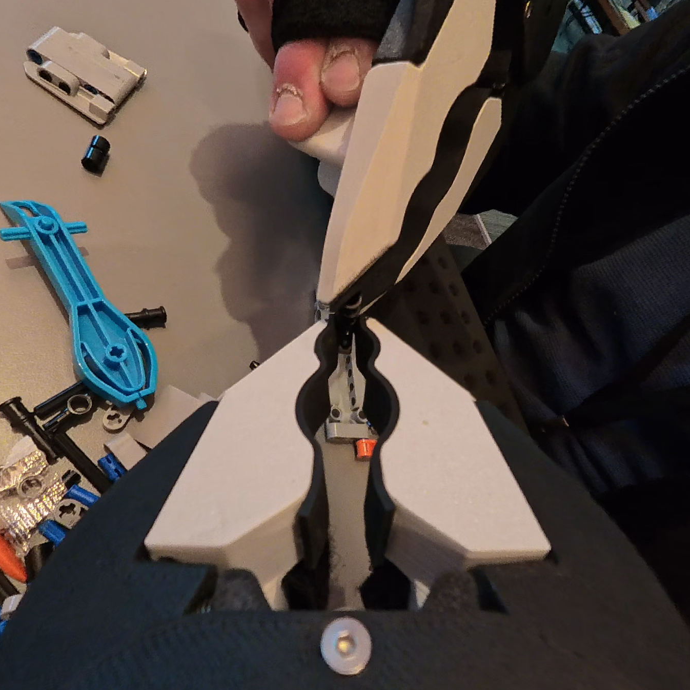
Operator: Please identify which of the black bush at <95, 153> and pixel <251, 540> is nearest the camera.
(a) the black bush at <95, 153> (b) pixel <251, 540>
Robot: b
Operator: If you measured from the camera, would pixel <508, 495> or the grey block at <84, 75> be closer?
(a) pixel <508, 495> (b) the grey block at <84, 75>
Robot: a
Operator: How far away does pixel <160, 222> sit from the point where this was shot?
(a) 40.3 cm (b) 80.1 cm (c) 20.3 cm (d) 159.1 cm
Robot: c
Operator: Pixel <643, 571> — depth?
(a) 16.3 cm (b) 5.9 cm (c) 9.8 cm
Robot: b
